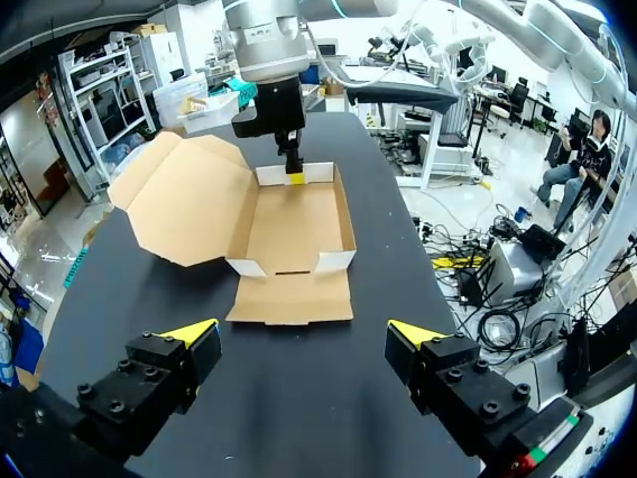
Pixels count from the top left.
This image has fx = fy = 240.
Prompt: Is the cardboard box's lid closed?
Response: No, it's open.

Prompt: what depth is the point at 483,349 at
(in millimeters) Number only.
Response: 731

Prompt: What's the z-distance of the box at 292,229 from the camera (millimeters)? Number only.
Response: 344

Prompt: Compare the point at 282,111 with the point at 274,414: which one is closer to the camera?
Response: point at 274,414

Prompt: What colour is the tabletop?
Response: The tabletop is dark grey.

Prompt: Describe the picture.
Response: An open cardboard box sits on a dark table in a cluttered lab, with a robot arm above it, black and yellow gripper fingers in front, and a person seated in the background.

